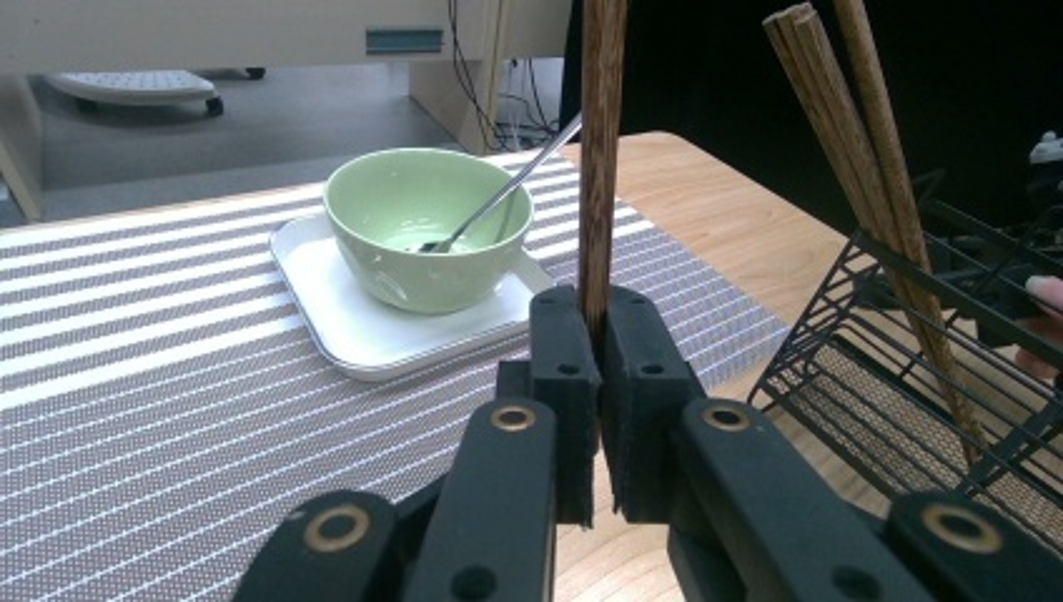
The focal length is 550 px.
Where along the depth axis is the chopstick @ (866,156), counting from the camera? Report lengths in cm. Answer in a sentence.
From the viewpoint of this photo, the chopstick @ (866,156) is 20.5 cm away.

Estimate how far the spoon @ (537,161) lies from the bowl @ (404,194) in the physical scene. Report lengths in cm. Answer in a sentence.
As the crow flies, the bowl @ (404,194) to the spoon @ (537,161) is 9.2 cm.

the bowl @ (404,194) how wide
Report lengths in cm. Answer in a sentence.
Edge to edge, the bowl @ (404,194) spans 11.2 cm.

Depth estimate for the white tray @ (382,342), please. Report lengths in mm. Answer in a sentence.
Relative to the camera, the white tray @ (382,342) sits at a depth of 313 mm.

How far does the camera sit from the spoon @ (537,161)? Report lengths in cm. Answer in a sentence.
The spoon @ (537,161) lies at roughly 34.8 cm from the camera.

